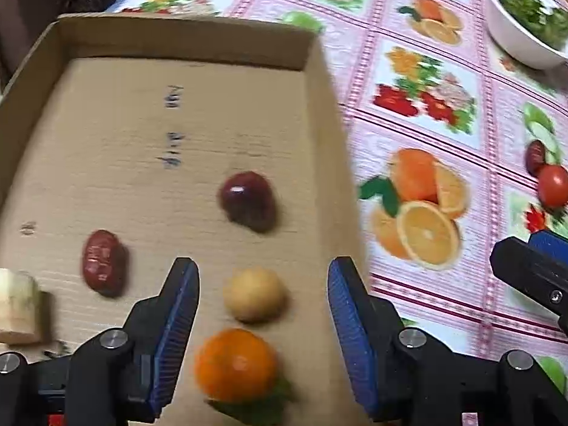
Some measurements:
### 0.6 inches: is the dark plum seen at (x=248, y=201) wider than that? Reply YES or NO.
YES.

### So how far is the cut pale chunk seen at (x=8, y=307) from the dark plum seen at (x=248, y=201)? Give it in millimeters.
Roughly 129 millimeters.

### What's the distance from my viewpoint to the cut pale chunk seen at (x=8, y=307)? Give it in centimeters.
13.1 centimeters from the camera.

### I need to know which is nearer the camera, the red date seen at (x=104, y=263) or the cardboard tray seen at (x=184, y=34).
The red date, it seems.

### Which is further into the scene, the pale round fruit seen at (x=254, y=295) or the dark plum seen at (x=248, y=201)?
The dark plum, it's more distant.

